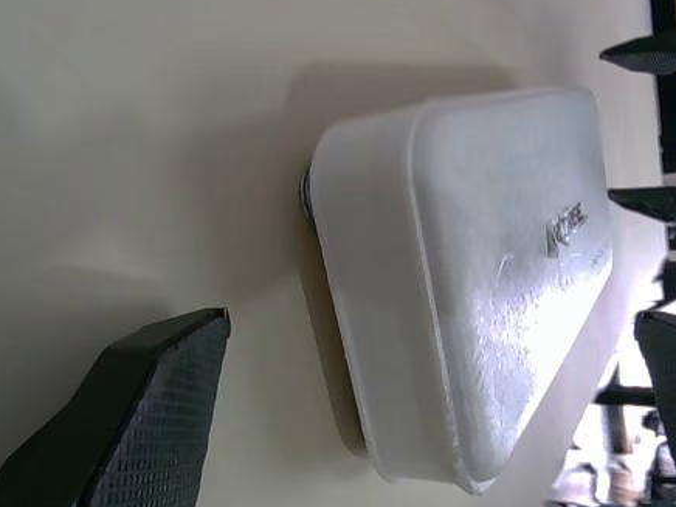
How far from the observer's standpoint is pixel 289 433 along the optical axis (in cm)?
12.1

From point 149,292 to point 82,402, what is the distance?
1.33 inches

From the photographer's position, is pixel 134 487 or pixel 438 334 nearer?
pixel 134 487

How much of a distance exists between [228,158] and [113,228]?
2.6 cm

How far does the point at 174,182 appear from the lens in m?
0.11

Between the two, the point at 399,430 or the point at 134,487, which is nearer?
the point at 134,487

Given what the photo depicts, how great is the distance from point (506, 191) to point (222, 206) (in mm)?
63

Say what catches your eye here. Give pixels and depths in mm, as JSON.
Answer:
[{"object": "white box", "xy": [484, 270], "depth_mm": 123}]

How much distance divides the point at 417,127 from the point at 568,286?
3.83 inches

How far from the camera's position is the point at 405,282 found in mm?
115

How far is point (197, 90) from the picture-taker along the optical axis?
111 mm

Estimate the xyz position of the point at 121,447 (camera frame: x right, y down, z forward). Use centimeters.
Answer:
(-2.2, 2.0, 6.4)

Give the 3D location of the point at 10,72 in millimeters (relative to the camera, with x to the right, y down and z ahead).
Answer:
(-44, -24, 87)

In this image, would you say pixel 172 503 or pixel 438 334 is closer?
pixel 172 503

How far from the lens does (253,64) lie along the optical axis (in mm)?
121

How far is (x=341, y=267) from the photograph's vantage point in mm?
123

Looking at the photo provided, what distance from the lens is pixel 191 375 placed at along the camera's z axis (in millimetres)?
84

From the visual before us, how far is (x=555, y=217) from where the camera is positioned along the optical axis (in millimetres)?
176
